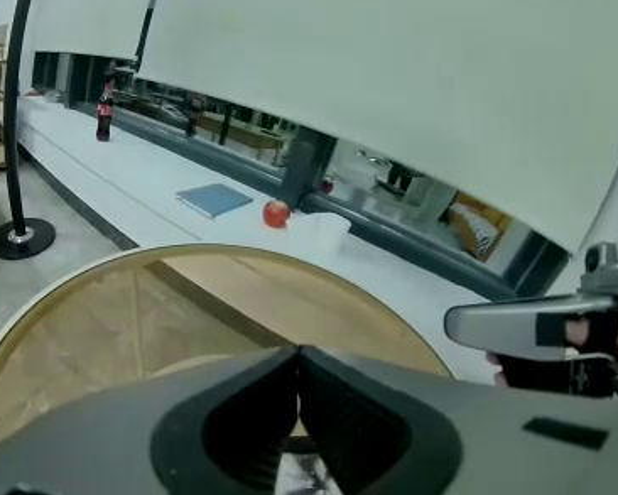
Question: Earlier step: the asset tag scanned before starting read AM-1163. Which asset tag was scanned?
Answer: AM-1163

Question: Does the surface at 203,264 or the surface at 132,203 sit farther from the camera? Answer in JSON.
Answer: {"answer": "surface at 132,203"}

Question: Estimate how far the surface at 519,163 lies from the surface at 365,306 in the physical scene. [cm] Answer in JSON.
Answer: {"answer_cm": 55.9}

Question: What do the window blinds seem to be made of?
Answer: Pale fabric

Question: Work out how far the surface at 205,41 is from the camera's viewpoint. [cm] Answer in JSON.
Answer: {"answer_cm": 67.1}

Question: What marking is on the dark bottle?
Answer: The bottle has a red label around it.

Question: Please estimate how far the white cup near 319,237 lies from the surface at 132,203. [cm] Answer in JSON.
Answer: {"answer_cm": 64.6}

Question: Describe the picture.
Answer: A tilted gripper view shows a round table in front of a long white ledge by the windows, with a bottle, a flat blue item, a red apple and a white cup on the ledge.

